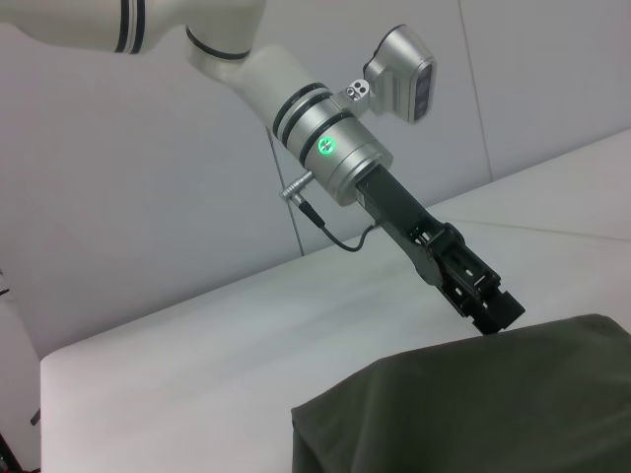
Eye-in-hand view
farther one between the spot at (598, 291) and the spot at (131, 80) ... The spot at (131, 80).
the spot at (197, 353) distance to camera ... 64.0 cm.
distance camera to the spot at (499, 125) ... 108.2 cm.
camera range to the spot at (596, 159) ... 103.9 cm.
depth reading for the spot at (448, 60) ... 102.1 cm.
